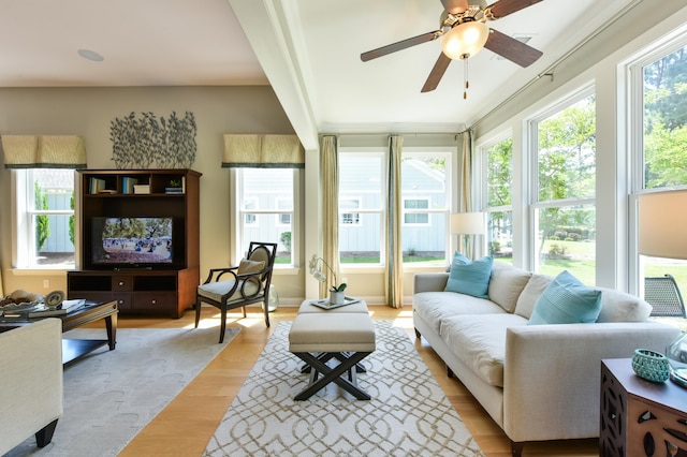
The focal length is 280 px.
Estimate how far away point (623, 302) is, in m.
1.58
